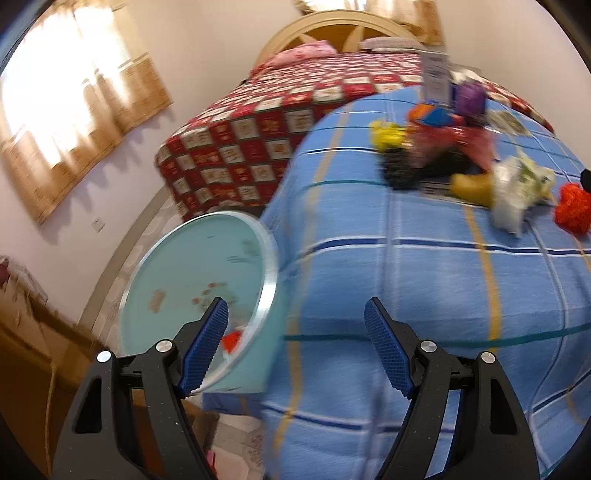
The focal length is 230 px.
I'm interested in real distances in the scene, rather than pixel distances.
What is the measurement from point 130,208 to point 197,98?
146.5 centimetres

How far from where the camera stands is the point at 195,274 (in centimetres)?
33.9

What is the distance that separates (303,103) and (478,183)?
23.35 inches

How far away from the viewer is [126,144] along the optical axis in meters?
1.307

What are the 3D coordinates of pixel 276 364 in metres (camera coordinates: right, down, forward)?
(-0.018, 0.114, 0.193)

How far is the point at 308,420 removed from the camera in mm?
145

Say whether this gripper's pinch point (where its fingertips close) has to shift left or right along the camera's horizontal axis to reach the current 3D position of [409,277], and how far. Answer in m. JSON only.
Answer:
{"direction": "right", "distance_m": 0.079}

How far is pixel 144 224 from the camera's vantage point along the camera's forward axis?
5.112ft

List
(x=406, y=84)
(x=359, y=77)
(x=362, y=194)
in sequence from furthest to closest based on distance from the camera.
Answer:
(x=359, y=77)
(x=406, y=84)
(x=362, y=194)

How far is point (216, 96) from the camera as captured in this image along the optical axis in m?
2.296

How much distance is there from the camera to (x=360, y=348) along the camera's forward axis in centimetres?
15.7

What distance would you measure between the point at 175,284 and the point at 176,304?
0.032 metres

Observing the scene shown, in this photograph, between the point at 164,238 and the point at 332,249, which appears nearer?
the point at 332,249

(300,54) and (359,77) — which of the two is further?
(300,54)

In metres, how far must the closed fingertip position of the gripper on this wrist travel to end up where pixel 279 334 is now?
0.082

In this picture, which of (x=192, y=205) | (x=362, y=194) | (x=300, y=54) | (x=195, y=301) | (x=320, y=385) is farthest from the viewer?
(x=300, y=54)

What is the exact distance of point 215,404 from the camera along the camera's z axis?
1.190 feet

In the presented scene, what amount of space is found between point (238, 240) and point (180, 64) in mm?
2573

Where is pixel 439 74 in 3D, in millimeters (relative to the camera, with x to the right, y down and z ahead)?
(263, -308, 265)

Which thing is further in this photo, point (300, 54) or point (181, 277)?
point (300, 54)

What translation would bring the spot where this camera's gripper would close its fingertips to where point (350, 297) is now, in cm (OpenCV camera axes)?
(4.0, 0.5, 3.1)

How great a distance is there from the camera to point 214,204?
106.9cm

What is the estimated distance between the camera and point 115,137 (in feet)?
3.648

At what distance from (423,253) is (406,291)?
0.109ft

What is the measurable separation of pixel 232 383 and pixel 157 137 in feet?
6.988

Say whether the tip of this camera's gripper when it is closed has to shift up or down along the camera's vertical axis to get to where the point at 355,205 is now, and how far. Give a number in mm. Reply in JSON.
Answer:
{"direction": "up", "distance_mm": 69}

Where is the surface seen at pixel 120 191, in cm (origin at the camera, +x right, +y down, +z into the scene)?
(-133.2, -38.9, 132.1)
